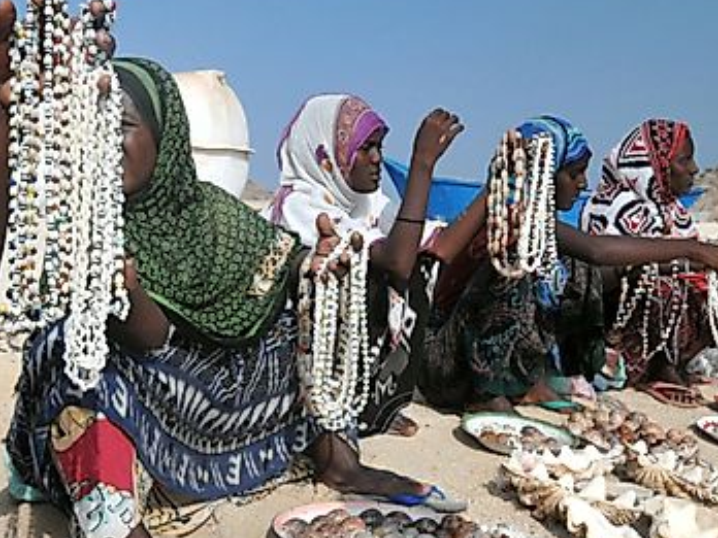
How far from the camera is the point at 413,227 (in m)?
3.60

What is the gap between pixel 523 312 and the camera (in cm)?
490

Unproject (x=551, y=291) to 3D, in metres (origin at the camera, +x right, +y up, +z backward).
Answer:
(0.96, -0.11, -5.38)

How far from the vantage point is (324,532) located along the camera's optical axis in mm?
3000

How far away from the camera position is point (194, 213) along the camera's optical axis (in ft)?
10.2

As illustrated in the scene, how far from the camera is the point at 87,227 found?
7.74 feet

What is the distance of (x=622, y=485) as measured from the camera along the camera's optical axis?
388 centimetres

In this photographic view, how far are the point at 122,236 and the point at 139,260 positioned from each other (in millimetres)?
213

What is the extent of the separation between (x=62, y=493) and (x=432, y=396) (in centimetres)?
234

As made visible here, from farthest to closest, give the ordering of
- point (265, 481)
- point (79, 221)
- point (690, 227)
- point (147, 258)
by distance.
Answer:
point (690, 227)
point (265, 481)
point (147, 258)
point (79, 221)

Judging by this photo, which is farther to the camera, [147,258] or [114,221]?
[147,258]

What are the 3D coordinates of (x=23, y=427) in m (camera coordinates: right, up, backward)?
(-1.01, -0.48, -3.06)

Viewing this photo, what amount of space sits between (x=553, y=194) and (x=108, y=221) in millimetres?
2555

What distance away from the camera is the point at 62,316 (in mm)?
2681

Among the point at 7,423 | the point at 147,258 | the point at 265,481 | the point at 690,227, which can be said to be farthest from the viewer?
the point at 690,227

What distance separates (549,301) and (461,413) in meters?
0.84

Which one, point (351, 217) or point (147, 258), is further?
point (351, 217)

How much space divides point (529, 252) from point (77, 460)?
2267mm

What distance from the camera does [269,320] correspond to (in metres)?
3.34

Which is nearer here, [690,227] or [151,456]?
[151,456]

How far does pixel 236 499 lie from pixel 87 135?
152 centimetres

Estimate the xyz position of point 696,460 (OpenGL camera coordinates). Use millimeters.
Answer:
(1318, -756, -4268)

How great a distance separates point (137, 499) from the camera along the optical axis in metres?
2.76
